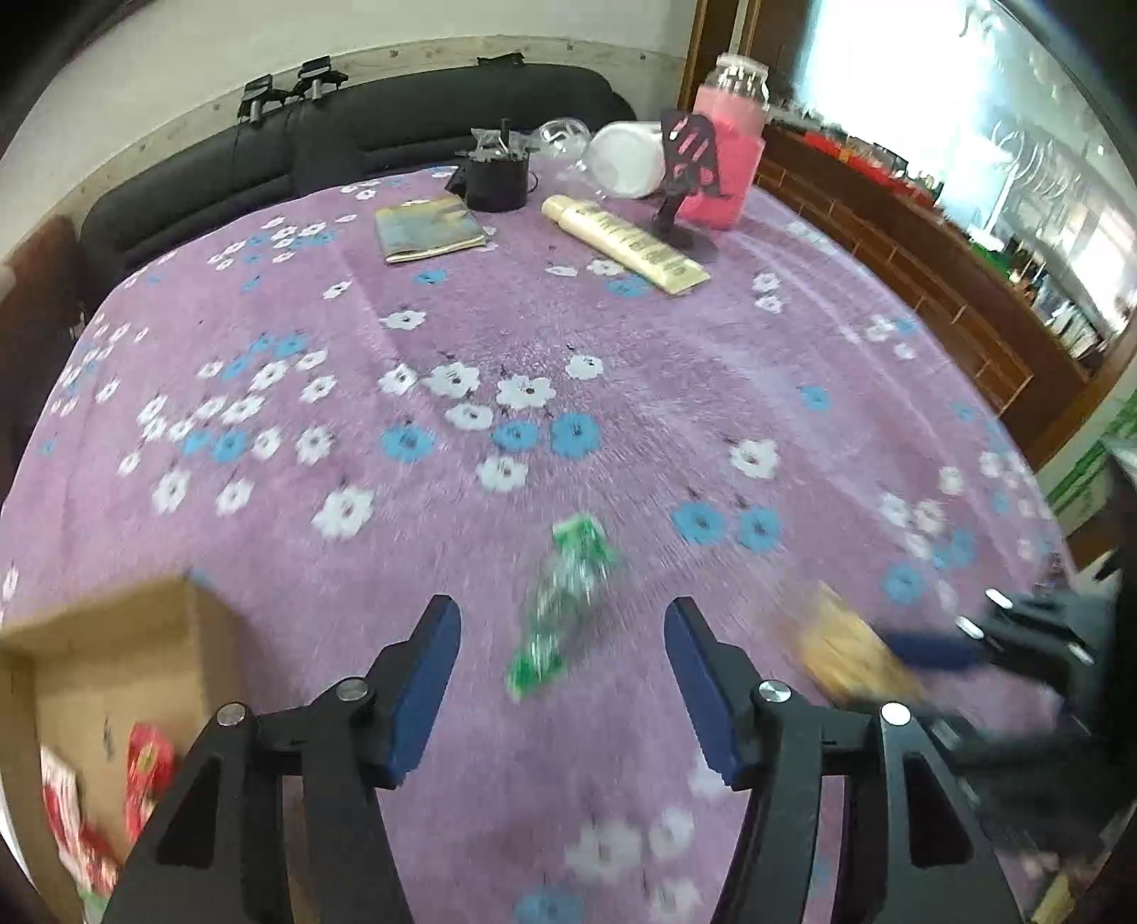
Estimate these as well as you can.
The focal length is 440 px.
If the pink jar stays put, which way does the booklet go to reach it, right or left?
Right
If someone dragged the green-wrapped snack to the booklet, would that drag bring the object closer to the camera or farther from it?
Farther
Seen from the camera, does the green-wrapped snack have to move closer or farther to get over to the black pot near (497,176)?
Farther
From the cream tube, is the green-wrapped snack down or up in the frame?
Down
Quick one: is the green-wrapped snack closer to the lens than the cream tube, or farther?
Closer
